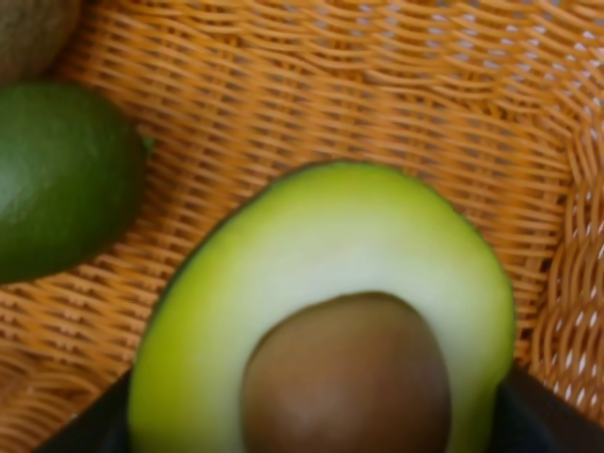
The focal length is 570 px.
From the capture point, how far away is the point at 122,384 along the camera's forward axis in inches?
4.47

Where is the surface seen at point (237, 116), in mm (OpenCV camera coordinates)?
(-22, -40, 198)

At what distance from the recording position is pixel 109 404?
10.7cm

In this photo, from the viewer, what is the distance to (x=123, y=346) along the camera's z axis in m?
0.190

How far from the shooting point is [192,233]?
0.194 metres

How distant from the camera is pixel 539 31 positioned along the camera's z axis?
17.9 centimetres

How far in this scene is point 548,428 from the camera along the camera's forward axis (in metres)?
0.099

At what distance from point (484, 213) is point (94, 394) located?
0.467 feet

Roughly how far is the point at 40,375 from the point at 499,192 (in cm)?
16.4

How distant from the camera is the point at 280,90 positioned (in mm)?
198

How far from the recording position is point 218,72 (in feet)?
0.653

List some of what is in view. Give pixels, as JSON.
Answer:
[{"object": "dull brown pit", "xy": [344, 377]}, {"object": "halved avocado", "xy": [322, 255]}, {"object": "green round fruit", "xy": [56, 180]}]

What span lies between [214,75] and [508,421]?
14.6 centimetres

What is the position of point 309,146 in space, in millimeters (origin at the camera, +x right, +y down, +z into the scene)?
(3, -29, 197)

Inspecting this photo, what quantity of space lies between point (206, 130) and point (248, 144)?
1.5 cm
